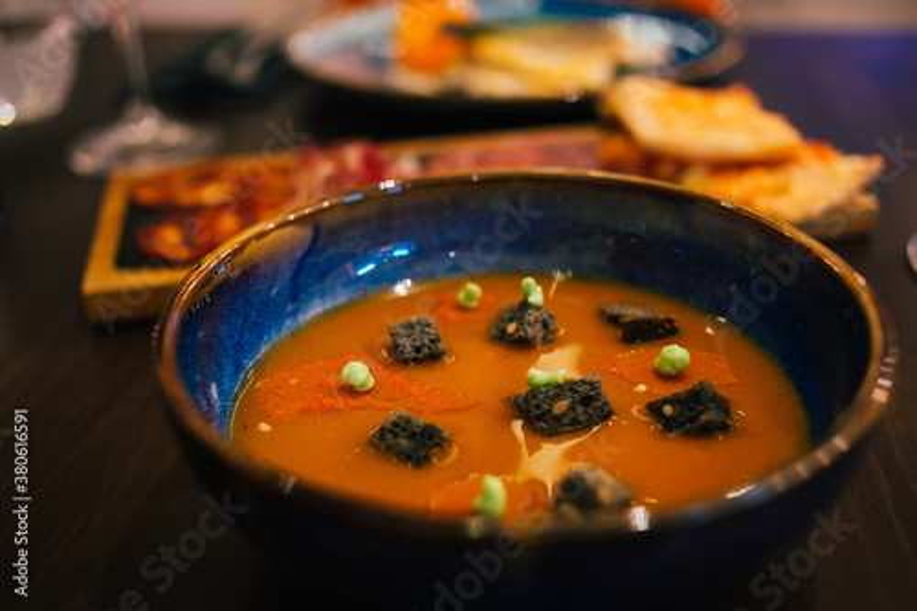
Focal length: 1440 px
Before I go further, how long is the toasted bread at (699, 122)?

9 centimetres

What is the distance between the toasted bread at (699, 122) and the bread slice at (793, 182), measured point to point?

6 centimetres

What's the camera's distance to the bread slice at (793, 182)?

58 centimetres

